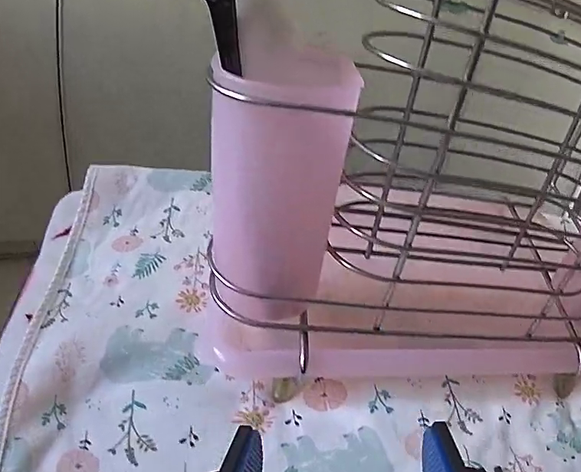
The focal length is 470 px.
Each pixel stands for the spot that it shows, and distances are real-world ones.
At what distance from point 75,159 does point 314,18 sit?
54.5cm

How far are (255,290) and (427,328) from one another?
96 millimetres

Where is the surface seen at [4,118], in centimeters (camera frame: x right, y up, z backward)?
(-59.3, 26.6, -83.1)

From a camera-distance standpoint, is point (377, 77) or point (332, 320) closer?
point (332, 320)

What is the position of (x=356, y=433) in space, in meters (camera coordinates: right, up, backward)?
(0.034, -0.102, -0.229)

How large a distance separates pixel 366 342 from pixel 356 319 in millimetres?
14

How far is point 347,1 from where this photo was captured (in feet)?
2.566

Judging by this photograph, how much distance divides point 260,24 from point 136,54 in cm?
72.2

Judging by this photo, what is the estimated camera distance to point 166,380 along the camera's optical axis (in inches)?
9.71

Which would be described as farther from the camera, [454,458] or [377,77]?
[377,77]

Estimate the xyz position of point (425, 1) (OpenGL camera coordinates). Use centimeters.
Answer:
(23.4, 44.9, -78.0)

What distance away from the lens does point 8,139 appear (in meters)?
0.860

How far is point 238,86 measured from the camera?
16.2 cm

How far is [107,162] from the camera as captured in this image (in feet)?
3.039

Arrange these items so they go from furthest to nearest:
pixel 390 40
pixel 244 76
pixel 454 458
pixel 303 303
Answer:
pixel 390 40 → pixel 303 303 → pixel 244 76 → pixel 454 458

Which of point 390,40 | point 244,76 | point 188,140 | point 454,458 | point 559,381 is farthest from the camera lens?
point 188,140

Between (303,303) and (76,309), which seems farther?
(76,309)

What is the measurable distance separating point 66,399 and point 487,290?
254mm

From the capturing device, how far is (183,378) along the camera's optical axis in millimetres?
249

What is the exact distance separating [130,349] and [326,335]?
4.46 inches

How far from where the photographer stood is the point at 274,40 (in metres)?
0.193

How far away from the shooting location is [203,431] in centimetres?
22.4

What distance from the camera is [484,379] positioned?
0.267 metres
